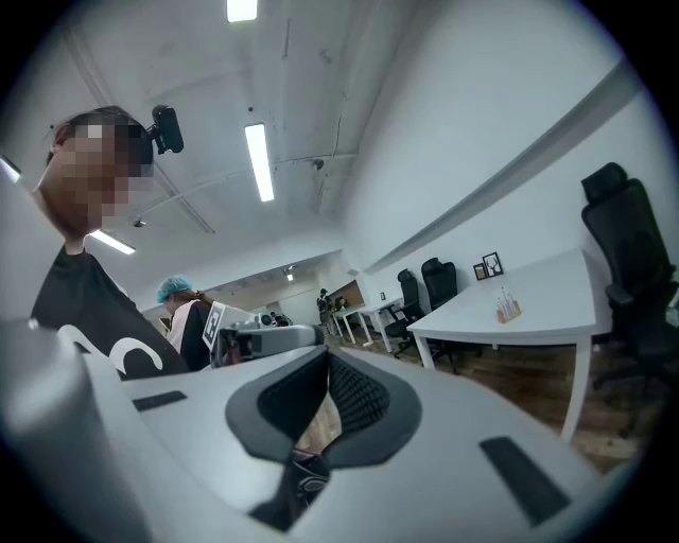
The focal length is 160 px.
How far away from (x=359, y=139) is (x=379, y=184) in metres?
0.77

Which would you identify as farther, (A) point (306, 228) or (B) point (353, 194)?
(A) point (306, 228)

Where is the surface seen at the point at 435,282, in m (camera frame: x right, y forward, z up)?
(1.139, 1.637, -0.147)

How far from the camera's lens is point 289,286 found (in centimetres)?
534.2

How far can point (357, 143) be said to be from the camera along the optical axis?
2.01 m

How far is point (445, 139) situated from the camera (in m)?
0.98

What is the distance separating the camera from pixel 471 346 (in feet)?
4.36

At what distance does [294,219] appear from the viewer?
11.214ft

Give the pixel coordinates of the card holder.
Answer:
(509, 309)

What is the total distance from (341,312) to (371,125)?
3.86 meters

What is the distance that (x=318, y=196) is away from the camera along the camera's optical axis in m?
3.06

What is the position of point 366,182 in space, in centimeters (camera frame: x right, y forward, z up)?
(48.2, 223.3, 131.4)

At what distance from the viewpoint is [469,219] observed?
1.19 metres

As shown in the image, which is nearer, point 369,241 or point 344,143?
point 344,143

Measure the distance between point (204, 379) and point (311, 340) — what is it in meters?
0.10

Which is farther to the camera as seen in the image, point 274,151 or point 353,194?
point 353,194

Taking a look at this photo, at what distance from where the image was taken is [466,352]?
1.35 meters

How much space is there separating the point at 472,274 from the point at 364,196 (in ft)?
6.11
